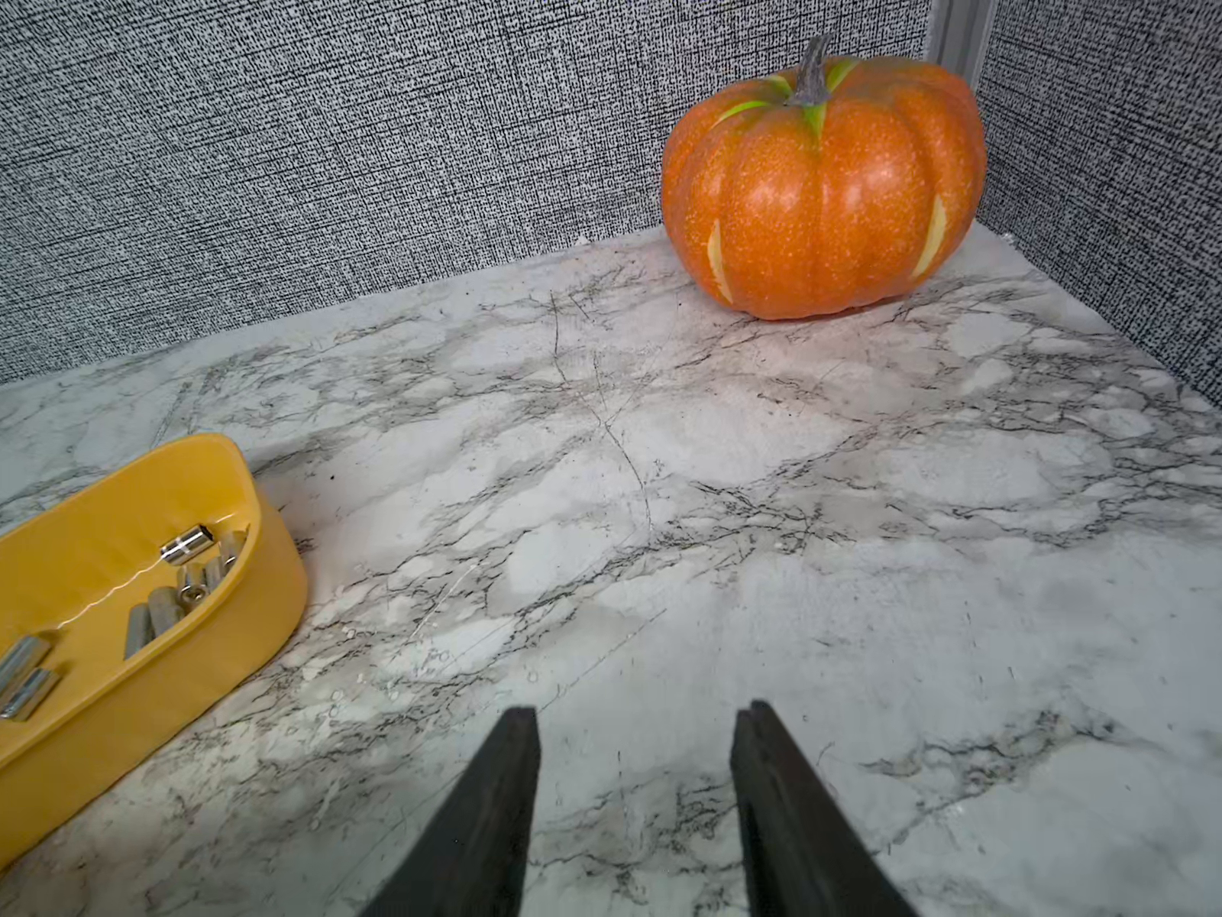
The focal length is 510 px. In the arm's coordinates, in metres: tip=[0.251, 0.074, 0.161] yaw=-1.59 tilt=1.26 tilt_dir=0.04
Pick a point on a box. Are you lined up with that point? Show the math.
Box: at (118, 714)
Going straight down, the gripper lands at: (709, 875)
Gap right in the image: about -0.266 m
Gap up in the image: about 0.054 m
Image right, in the arm's axes = (cos(yaw), sin(yaw)) = (cos(-1.59), sin(-1.59)) = (-0.019, -1.000)
Image up, in the arm's axes = (-sin(yaw), cos(yaw)) = (1.000, -0.019)
Move = gap right * image right + gap up * image up = -0.266 * (-0.019, -1.000) + 0.054 * (1.000, -0.019) = (0.059, 0.265) m
Goal = tip + move = (0.251, 0.074) + (0.059, 0.265) = (0.310, 0.339) m
Distance to move = sqrt(0.059^2 + 0.265^2) = 0.271 m
Lined up (within 0.02 m)? 0.271 >= 0.02, so no
